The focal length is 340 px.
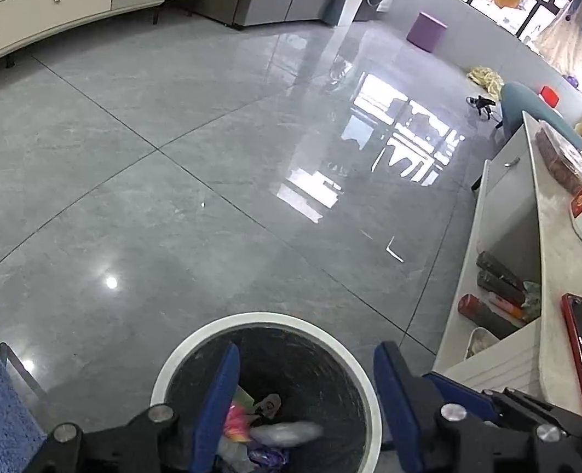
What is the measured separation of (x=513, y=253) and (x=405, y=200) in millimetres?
423

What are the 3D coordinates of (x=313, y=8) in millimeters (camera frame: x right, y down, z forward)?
(137, -1587, 1937)

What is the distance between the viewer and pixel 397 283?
0.828m

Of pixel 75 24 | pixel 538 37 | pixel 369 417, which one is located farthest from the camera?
pixel 538 37

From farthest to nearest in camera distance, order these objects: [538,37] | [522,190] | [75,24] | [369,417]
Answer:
[538,37]
[75,24]
[522,190]
[369,417]

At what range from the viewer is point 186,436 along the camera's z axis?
71mm

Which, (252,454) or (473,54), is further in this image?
(473,54)

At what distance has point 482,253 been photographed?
0.753 meters

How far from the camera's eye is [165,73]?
1134 mm

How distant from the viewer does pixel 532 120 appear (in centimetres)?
93.8

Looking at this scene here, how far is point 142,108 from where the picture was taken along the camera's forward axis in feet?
3.164

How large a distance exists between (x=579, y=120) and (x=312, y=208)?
3.660 m

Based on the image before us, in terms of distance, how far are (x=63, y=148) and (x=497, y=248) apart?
3.941ft

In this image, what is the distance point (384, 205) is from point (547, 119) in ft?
4.837

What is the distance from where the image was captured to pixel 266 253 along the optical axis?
764 millimetres

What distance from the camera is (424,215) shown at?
1.048 meters

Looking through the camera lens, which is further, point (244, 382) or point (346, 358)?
point (244, 382)

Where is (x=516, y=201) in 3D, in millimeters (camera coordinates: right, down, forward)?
(570, -101, 715)

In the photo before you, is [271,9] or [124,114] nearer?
[124,114]

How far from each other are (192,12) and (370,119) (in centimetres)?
128.5

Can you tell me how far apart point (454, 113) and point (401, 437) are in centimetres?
224.0

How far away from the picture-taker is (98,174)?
29.71 inches

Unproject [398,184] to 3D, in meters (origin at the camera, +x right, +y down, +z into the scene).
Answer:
(0.366, -0.182, 1.106)
